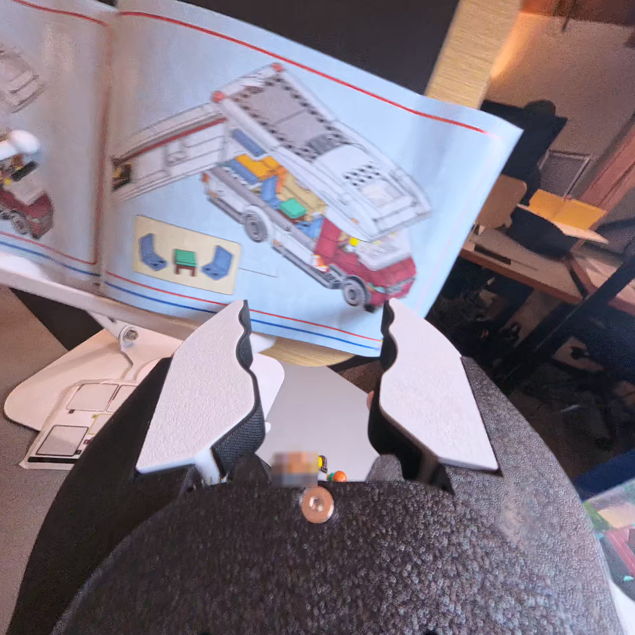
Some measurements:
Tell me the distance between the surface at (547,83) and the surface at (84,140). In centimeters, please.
Roughly 686.0 cm.

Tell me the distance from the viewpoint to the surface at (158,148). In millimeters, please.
Roughly 117 mm.

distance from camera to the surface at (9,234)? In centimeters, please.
Roughly 15.5 cm.

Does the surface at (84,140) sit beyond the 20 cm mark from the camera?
No.

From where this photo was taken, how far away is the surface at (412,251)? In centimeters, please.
Roughly 13.1 cm.

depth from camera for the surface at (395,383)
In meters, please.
Roughly 0.080 m.

